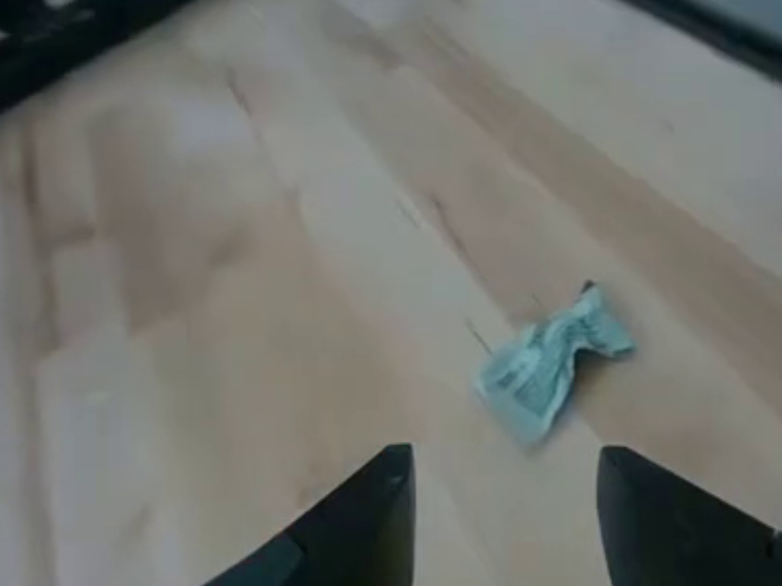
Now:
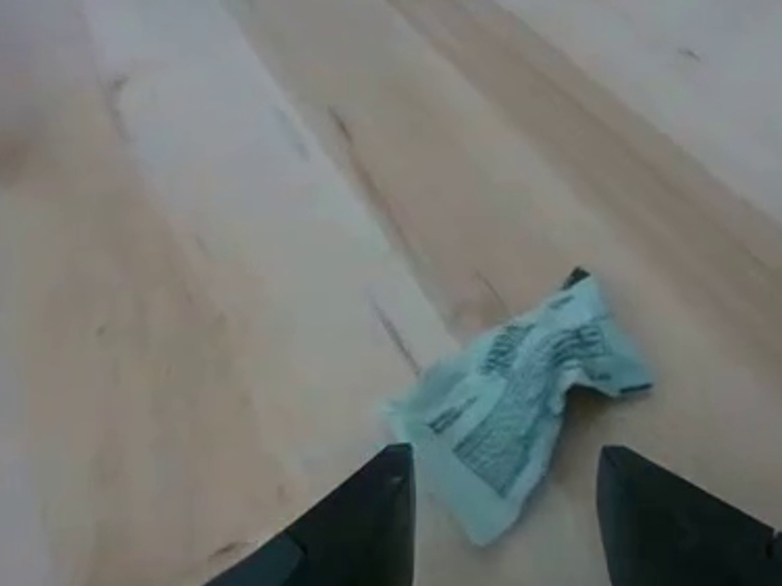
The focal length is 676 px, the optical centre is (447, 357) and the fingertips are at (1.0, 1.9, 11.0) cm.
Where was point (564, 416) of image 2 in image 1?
[575, 368]
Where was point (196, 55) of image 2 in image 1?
[341, 168]
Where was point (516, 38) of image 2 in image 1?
[547, 127]
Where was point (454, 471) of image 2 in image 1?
[512, 406]
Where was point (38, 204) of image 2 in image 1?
[255, 275]
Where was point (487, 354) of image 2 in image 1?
[531, 337]
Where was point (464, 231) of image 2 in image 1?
[518, 264]
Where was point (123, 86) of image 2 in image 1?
[298, 195]
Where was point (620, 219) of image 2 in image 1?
[618, 245]
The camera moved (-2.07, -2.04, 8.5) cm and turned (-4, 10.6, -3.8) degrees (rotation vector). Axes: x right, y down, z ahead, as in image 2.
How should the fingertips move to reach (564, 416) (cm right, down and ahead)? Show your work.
Match in image 1: (575, 368)
Lens distortion: small
Corrected for the turn = (575, 368) rotated by (4, -10.6, 3.8) degrees = (449, 325)
Disparity in x = 449 - 564 = -115 px
Pixels from centre = 449 - 447 = 2 px
Depth = (focal length × move right - pixels from centre × move ahead) / disparity = (676 × (-2.07) - 2 × 8.5) / (-115) = (-1399.32 - 17) / (-115) = -1416.32 / (-115) = 12.3 cm
Right of the camera = (x - centre x) × depth / focal length = (564 - 447) × 12.3 / 676 = 2.1 cm
Down from the camera = (y - centre y) × depth / focal length = (416 - 357) × 12.3 / 676 = 1.1 cm
Offset = (right, down, depth) - fingertips = (2.1, 1.1, 12.3) - (1.0, 1.9, 11.0) = (1.1, -0.8, 1.3) cm
Between the fingers? no
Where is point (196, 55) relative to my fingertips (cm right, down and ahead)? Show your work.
Match in image 1: (341, 168)
Lens distortion: small, but the shift is too small to rely on once the turn is undone
Estimated depth ≈ 20.5 cm
Right of the camera ≈ -7.7 cm
Down from the camera ≈ -9.3 cm
Offset = (right, down, depth) - fingertips = (-7.7, -9.3, 20.5) - (1.0, 1.9, 11.0) = (-8.7, -11.2, 9.5) cm
Between the fingers? no
